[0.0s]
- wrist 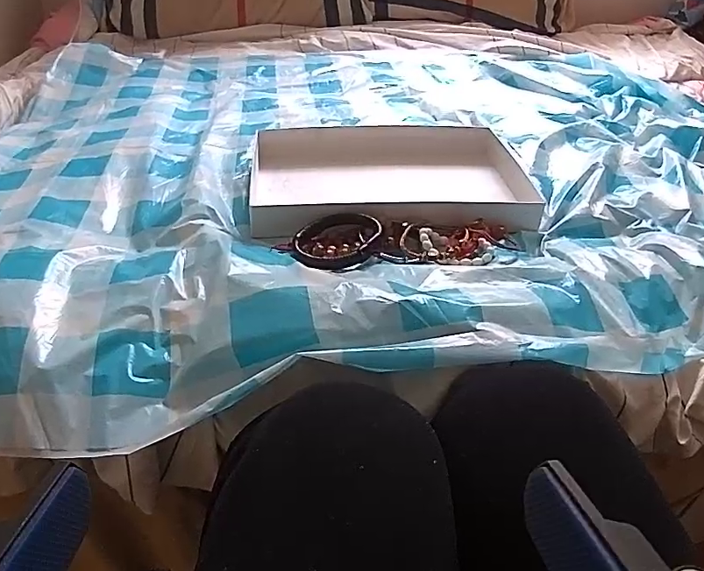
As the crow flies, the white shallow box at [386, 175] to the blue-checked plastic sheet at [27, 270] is 39.7 centimetres.
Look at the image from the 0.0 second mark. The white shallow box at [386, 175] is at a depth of 61.7 centimetres.
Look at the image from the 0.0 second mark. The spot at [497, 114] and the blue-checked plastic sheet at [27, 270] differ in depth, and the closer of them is the blue-checked plastic sheet at [27, 270].
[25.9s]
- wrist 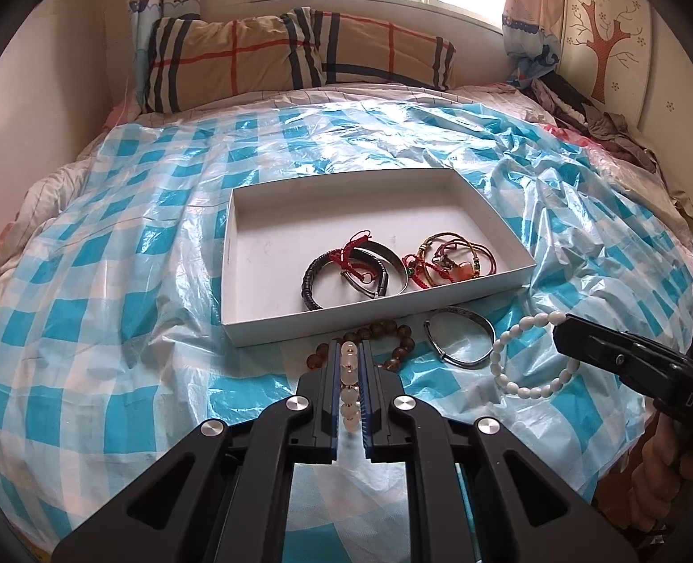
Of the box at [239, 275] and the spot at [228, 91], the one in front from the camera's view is the box at [239, 275].
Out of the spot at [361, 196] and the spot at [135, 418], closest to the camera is the spot at [135, 418].
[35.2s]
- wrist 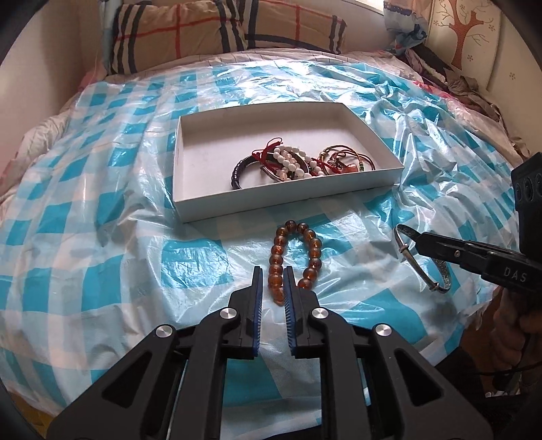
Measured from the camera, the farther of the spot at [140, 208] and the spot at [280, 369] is the spot at [140, 208].
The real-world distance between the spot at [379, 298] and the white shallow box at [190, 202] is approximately 18.3 centimetres.
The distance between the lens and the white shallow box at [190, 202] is 18.8 centimetres.
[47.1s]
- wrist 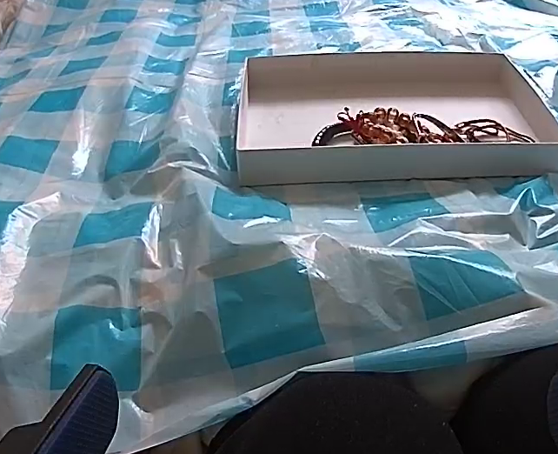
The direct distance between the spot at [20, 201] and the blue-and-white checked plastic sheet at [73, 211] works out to 5.0 centimetres.
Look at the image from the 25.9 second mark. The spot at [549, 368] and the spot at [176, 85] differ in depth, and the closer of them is the spot at [549, 368].
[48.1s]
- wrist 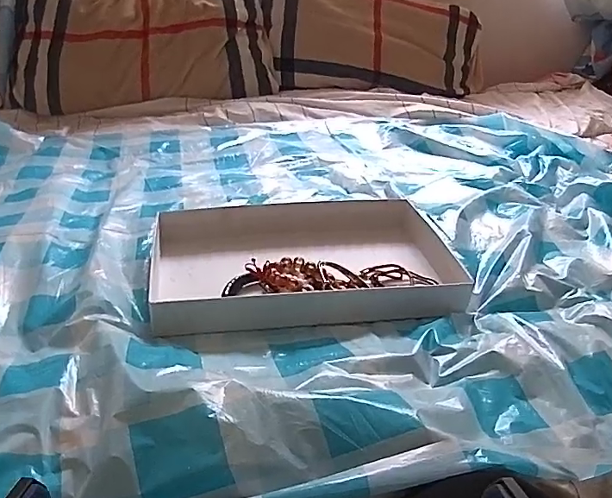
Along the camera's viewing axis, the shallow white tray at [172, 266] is 54.2 centimetres out.
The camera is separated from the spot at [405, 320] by 47.5 centimetres.
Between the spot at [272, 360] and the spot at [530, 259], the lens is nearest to the spot at [272, 360].
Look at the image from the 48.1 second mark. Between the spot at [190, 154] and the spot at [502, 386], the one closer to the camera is the spot at [502, 386].
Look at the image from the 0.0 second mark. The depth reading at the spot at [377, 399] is 30.8 centimetres.
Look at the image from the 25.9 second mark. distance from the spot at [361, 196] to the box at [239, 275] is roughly 18.0 centimetres
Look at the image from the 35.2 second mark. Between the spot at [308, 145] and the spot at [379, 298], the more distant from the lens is the spot at [308, 145].
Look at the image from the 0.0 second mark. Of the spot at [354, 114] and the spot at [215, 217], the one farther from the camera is the spot at [354, 114].
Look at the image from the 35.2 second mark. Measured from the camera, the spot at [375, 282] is 14.9 centimetres away.
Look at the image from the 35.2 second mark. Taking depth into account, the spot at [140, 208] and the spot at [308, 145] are 24.8 centimetres apart.
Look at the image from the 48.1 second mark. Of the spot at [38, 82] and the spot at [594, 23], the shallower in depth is the spot at [38, 82].
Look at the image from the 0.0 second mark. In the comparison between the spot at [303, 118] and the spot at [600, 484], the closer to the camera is the spot at [600, 484].
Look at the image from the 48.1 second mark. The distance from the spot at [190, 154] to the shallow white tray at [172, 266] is 42.9 centimetres.
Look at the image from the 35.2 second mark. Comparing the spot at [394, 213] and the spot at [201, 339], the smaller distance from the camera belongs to the spot at [201, 339].
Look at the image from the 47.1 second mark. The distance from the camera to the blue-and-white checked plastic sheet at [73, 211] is 40.5 centimetres.
